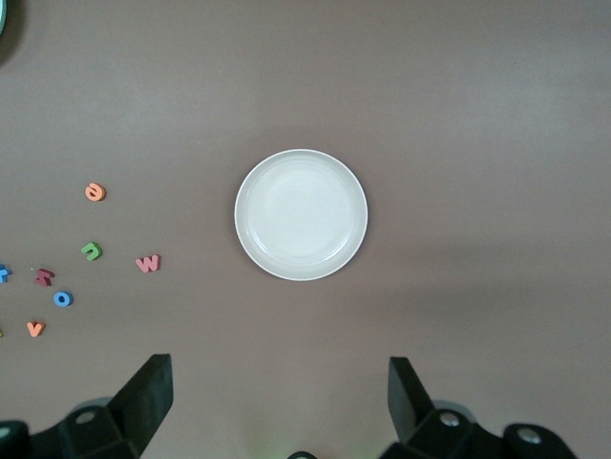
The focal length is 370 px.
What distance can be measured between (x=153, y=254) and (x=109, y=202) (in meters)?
0.10

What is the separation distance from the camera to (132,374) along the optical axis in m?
0.63

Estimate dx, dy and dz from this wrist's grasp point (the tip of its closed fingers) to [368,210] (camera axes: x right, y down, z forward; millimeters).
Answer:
(105, -91, 410)

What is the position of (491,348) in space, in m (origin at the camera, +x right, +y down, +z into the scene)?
(0.308, 0.197, 0.616)

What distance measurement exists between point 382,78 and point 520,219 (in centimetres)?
30.6

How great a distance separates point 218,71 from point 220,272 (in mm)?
304

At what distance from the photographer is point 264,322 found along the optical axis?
1.995 ft

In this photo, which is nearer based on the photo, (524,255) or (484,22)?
(484,22)

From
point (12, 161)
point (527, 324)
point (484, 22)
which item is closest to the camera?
point (484, 22)

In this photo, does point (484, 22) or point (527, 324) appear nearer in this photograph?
point (484, 22)

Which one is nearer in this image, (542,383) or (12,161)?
(12,161)

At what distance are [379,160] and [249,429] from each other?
20.10 inches

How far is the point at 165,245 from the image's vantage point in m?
0.58

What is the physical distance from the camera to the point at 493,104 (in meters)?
0.55

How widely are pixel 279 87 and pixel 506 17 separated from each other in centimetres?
34.0

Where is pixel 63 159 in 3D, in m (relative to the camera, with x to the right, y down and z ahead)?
(-0.373, -0.109, 0.558)

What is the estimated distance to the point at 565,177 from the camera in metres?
0.56

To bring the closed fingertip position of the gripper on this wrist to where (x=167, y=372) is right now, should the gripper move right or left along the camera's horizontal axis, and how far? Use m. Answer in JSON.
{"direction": "left", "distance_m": 0.046}

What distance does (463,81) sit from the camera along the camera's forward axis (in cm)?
53.9

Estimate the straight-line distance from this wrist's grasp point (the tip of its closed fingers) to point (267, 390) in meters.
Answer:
0.52

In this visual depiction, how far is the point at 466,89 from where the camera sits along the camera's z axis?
54.1 cm

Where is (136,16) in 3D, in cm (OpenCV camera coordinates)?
(-24.4, -30.5, 52.2)

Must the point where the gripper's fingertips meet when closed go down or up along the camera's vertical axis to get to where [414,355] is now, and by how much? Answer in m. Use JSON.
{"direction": "down", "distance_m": 0.149}

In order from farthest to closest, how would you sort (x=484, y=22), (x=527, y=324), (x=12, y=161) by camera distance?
(x=527, y=324) → (x=12, y=161) → (x=484, y=22)

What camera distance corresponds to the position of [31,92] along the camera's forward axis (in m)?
0.54

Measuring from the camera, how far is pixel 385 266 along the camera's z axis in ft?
1.94

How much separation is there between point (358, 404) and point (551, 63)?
0.61 meters
